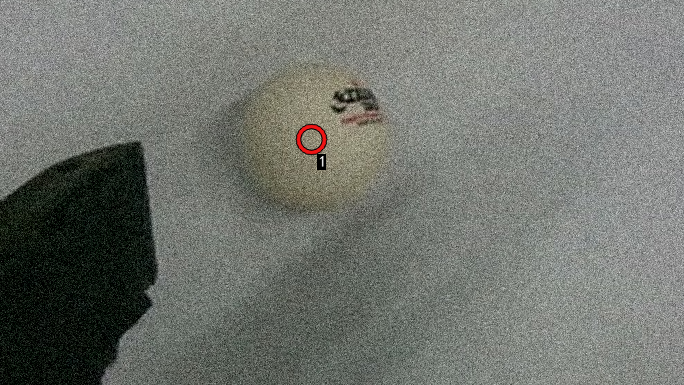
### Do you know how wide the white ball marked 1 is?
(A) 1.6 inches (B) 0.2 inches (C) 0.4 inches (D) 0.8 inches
(A) 1.6 inches

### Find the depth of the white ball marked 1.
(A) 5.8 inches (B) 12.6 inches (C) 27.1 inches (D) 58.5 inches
(A) 5.8 inches

